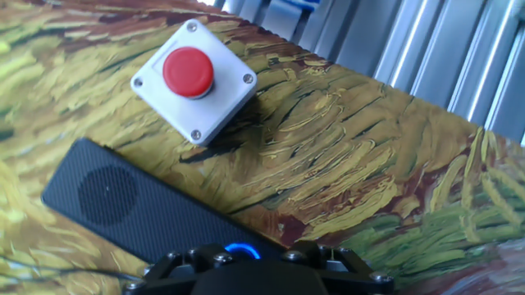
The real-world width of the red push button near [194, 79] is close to 3 cm.
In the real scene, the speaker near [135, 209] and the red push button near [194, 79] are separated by 11 cm, point to point.
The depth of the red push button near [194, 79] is 25 cm.
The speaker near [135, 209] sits 28 cm from the camera.
